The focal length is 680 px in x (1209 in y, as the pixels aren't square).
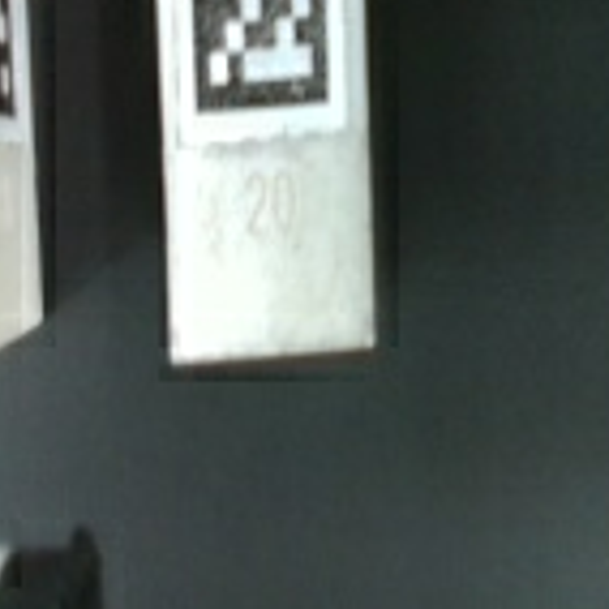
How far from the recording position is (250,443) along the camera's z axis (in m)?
0.133

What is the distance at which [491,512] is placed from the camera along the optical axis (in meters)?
0.135

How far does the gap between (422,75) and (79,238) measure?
6.8cm

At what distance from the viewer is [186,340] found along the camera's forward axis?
101mm

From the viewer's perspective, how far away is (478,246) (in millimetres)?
132

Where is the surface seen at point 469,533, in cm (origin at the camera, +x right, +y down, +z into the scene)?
(3.3, 2.6, 13.5)

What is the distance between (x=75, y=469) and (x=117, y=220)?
2.8cm

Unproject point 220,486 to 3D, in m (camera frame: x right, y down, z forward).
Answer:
(-0.016, 0.020, 0.133)

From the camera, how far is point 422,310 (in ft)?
0.434

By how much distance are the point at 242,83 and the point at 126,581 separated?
63 mm

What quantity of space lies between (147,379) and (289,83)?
5.0cm

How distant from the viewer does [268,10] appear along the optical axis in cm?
9.9

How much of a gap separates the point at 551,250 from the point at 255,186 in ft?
0.212

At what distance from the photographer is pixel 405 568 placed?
0.442 feet

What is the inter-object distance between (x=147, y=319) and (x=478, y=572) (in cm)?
7.0

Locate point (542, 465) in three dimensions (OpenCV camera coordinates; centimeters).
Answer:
(4.8, 1.8, 13.5)

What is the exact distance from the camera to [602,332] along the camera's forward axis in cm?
13.3

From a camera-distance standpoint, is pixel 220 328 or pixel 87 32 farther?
pixel 87 32

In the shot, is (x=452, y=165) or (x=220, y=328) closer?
(x=220, y=328)

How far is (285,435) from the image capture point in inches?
5.23
